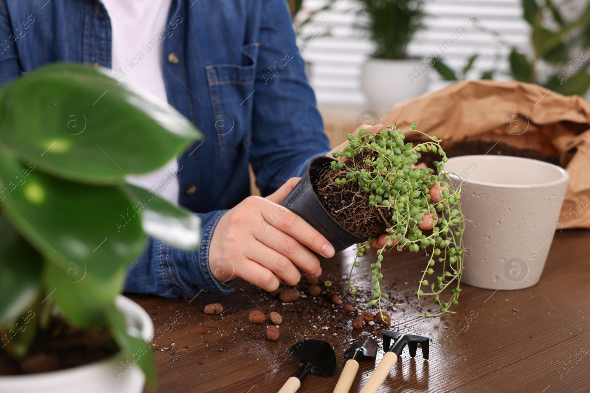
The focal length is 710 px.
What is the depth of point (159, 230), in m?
0.473
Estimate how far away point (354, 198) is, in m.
0.729
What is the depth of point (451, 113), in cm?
106.2
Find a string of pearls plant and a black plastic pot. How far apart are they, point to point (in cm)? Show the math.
String of pearls plant: at (409, 209), depth ≈ 71.7 cm
Black plastic pot: at (316, 210), depth ≈ 73.6 cm
Offset across the image ≈ 9.4 cm
Depth offset = 73.6 - 71.7 = 1.9 cm
Straight-line distance = sqrt(offset across the image^2 + depth offset^2) = sqrt(9.4^2 + 1.9^2) = 9.6 cm
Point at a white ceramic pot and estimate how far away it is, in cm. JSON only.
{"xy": [508, 218], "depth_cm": 80.9}
